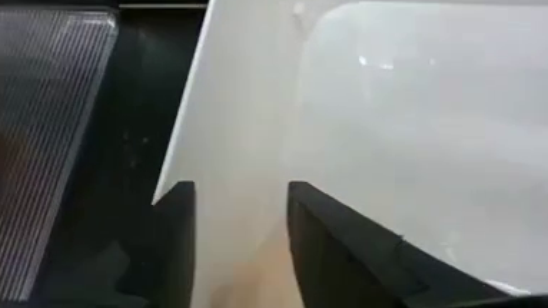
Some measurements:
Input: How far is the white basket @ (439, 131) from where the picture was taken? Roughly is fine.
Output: 18 cm
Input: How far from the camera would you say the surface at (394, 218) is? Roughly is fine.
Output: 17 cm
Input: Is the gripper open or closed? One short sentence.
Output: The gripper is open, with a gap between its two fingers.
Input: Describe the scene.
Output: Two dark gripper fingers reach in from the bottom of the view. A glossy, pale tray-like item fills most of the right side, and nothing is clearly visible in it. On the left is a ribbed grey panel beside a black surface.
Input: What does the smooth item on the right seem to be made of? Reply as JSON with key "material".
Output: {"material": "plastic"}
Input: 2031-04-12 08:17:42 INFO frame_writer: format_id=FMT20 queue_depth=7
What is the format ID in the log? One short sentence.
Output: The format ID is FMT20.
